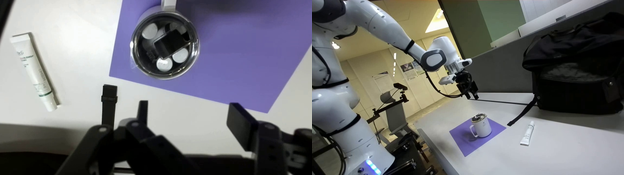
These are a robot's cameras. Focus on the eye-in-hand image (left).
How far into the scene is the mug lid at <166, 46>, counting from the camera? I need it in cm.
25.0cm
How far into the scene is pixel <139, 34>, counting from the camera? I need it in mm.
241mm
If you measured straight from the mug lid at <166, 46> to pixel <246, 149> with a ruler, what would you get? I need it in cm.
15.5cm
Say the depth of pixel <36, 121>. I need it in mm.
408mm
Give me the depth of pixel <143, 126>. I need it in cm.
11.9cm
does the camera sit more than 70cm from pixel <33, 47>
no
